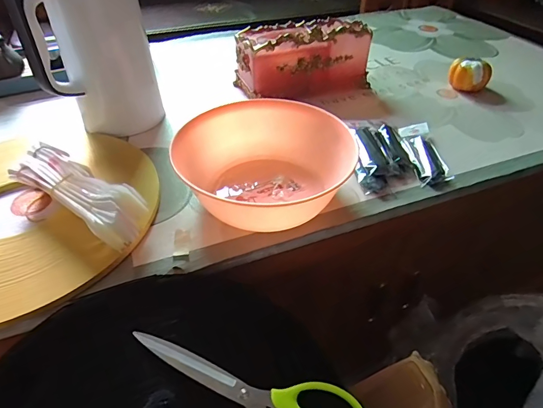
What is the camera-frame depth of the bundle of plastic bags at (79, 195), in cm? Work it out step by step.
Opposite edges: (27, 152), (142, 231)
True span parallel to the image plane ≈ 18.4 cm
Span in pixels = √((142 − 27)² + (231 − 152)²) = 140 px
Focal length ≈ 380 px
Distance = focal length × true span ÷ span in pixels = 380 × 18.4 ÷ 140 = 49.9 cm
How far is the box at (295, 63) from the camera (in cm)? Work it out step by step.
Opposite edges: (236, 61), (370, 49)
True span parallel to the image plane ≈ 28.2 cm
Span in pixels = √((370 − 236)² + (61 − 49)²) = 135 px
Distance = focal length × true span ÷ span in pixels = 380 × 28.2 ÷ 135 = 79.4 cm
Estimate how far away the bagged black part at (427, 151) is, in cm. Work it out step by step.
Opposite edges: (409, 125), (438, 183)
True span parallel to the image plane ≈ 10.6 cm
Span in pixels = √((438 − 409)² + (183 − 125)²) = 65 px
Distance = focal length × true span ÷ span in pixels = 380 × 10.6 ÷ 65 = 62.0 cm
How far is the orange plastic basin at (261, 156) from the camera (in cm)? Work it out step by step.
Opposite edges: (169, 160), (358, 160)
True span parallel to the image plane ≈ 26.9 cm
Span in pixels = 358 − 169 = 189 px
Distance = focal length × true span ÷ span in pixels = 380 × 26.9 ÷ 189 = 54.1 cm
